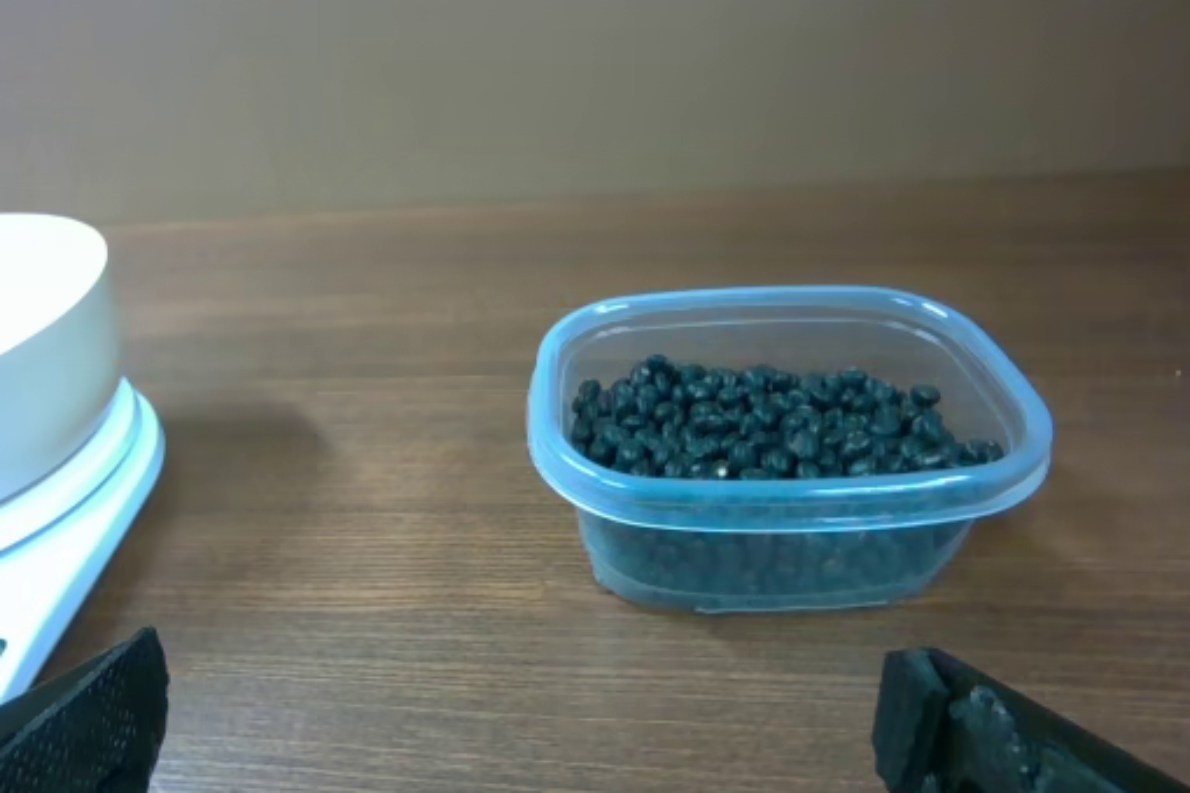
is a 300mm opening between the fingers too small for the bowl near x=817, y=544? No
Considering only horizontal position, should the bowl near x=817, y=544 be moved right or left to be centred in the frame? Left
